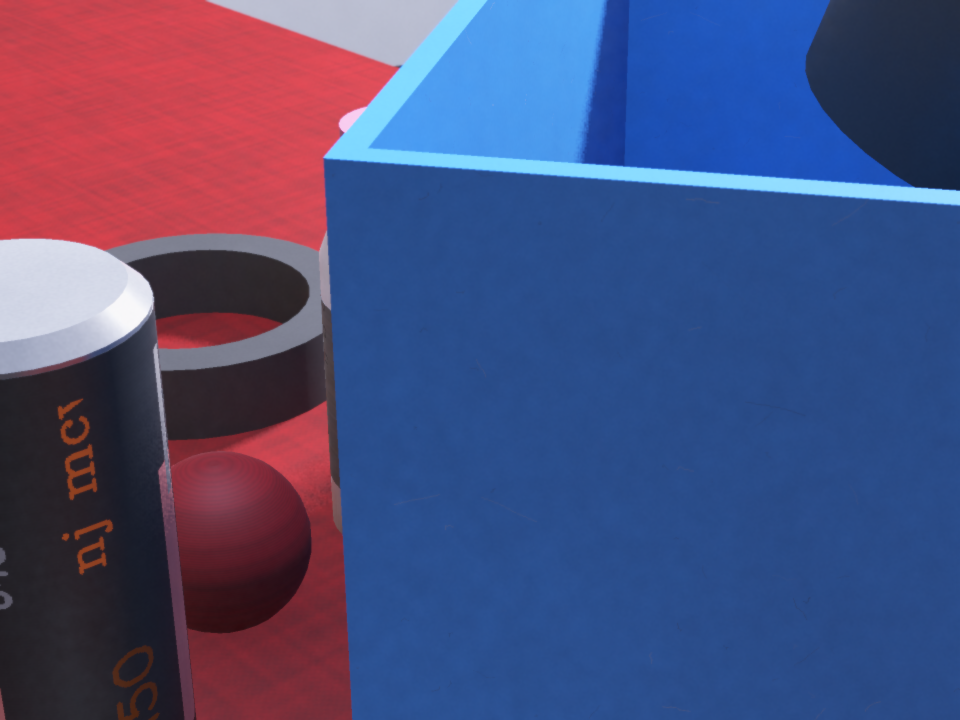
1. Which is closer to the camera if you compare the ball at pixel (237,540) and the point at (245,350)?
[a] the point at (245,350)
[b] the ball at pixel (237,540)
b
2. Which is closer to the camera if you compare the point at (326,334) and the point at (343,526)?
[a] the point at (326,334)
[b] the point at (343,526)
b
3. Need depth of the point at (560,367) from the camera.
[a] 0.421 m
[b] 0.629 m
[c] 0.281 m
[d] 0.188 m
c
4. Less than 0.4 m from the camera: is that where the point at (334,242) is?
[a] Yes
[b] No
a
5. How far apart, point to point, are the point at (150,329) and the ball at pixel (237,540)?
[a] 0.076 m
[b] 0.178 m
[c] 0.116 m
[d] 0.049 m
c
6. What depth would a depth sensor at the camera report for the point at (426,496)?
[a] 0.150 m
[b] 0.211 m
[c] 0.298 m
c
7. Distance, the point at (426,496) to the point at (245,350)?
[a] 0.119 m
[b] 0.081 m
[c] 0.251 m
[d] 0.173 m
c
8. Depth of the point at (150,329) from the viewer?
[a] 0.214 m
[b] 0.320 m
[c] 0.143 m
b
